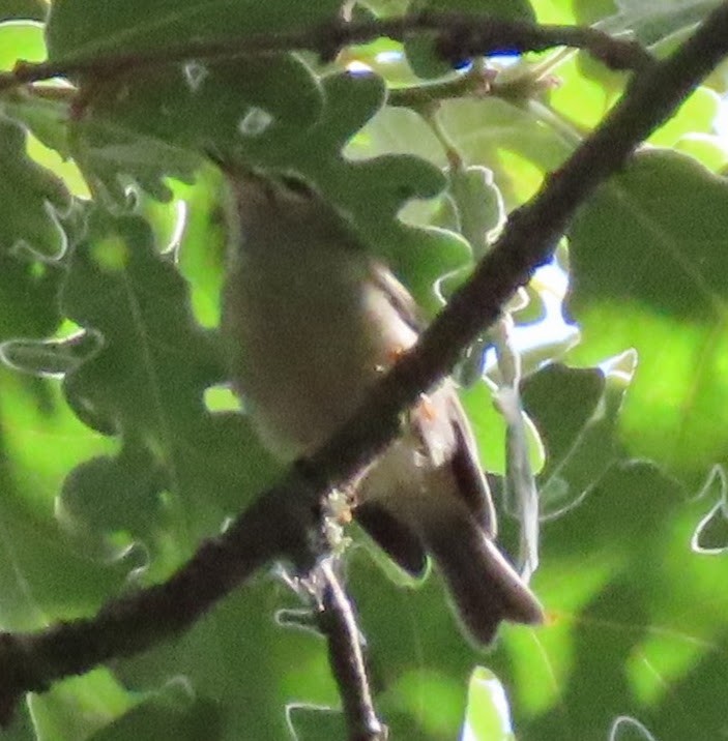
The width of the small bird at column 329, row 373 is 3.8 cm.
Out of the green leaf at column 149, row 395 and the small bird at column 329, row 373, closest to the camera is the green leaf.
The physical length of the small bird at column 329, row 373 comes to roughly 10.9 cm.
